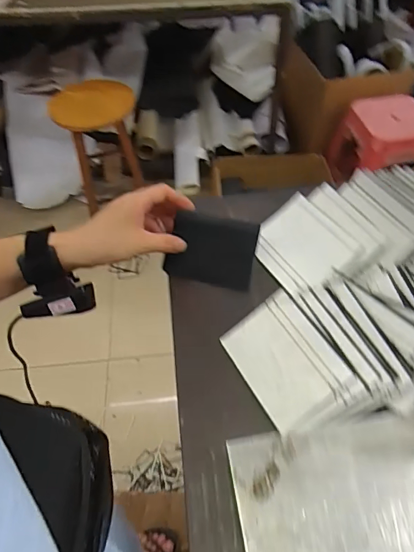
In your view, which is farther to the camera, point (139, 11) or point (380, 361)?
point (139, 11)

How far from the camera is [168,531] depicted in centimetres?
112.4

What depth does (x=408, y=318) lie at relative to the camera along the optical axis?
377mm

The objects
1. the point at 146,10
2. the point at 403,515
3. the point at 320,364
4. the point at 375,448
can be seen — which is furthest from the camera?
the point at 146,10

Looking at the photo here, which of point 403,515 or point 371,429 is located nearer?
point 403,515

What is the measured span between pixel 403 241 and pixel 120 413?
4.157ft

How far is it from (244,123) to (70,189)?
2.654 feet

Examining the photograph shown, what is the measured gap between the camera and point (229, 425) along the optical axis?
392 mm

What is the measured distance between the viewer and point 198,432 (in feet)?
1.28

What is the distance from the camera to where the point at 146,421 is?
148.9 centimetres

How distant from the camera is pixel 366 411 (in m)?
0.38

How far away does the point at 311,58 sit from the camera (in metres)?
1.81

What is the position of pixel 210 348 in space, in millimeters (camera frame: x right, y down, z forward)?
(3, 75, 450)

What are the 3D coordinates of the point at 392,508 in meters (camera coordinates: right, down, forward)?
(0.135, 0.169, 0.322)

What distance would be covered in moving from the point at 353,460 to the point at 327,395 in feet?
0.18

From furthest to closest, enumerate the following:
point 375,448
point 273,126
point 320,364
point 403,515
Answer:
point 273,126
point 320,364
point 375,448
point 403,515

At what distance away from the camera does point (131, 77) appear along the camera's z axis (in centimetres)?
194.0

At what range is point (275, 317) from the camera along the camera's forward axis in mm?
430

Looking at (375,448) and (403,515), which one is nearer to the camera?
(403,515)

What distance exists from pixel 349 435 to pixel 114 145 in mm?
1685

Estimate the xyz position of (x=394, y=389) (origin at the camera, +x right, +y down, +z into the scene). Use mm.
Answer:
(159, 96, 368)

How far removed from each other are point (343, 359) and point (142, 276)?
4.574 ft

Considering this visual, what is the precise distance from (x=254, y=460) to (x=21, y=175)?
180.8 centimetres
